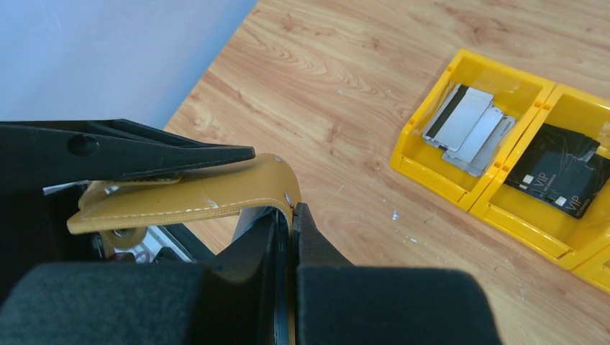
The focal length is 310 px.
How wide does the yellow bin @ (x=519, y=90) measure in m? Reply in plain English. -> I'd estimate 0.118m.
Work out how long the yellow bin @ (x=519, y=90) is. (in m) Reply in plain English. -> Around 0.181m long.
